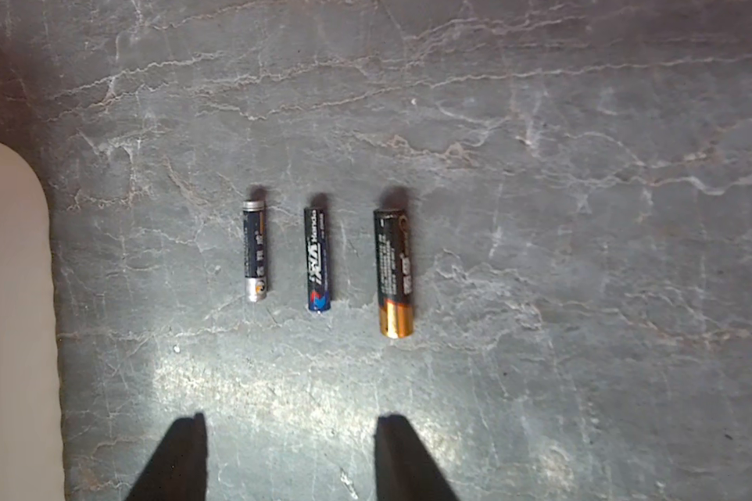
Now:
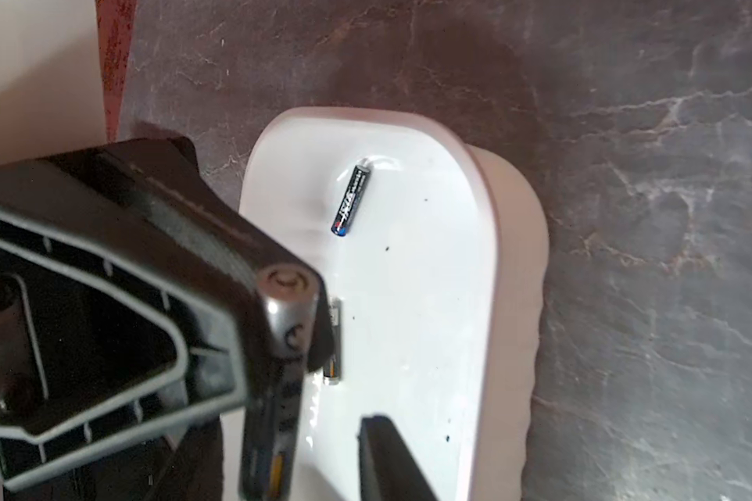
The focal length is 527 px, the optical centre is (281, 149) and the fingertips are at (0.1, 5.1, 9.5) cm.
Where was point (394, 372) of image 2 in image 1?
out of view
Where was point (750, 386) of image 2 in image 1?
[176, 267]
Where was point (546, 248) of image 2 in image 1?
[46, 211]
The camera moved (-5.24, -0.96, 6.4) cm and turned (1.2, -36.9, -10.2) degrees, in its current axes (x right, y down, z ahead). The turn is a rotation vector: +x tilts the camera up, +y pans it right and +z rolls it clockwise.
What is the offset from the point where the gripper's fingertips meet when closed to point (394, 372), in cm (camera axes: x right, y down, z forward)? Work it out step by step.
Match in image 1: out of view, so can't triangulate
Depth ≈ 29.0 cm
Right of the camera ≈ 6.2 cm
Down from the camera ≈ 11.4 cm
Offset = (right, down, depth) - fingertips = (6.2, 11.4, 29.0) - (0.1, 5.1, 9.5) = (6.1, 6.3, 19.5) cm
Would closing now pinch that exact spot? no
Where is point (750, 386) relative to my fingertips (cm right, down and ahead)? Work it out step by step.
Match in image 1: (176, 267)
Lens distortion: small
With the camera's turn undone = (176, 267) rotated by (-1.2, 36.9, 10.2) degrees = (509, 299)
Shift in x = 509 - 750 = -241 px
Pixels from centre = 509 - 281 = 228 px
Depth = (focal length · move right - pixels from centre · move ahead) / shift = (527 · (-5.24) - 228 · 6.4) / (-241) = (-2761.48 - 1459.2) / (-241) = -4220.68 / (-241) = 17.5 cm
Right of the camera ≈ 15.6 cm
Down from the camera ≈ 7.4 cm
Offset = (right, down, depth) - fingertips = (15.6, 7.4, 17.5) - (0.1, 5.1, 9.5) = (15.5, 2.3, 8.0) cm
Would closing now pinch that exact spot? no
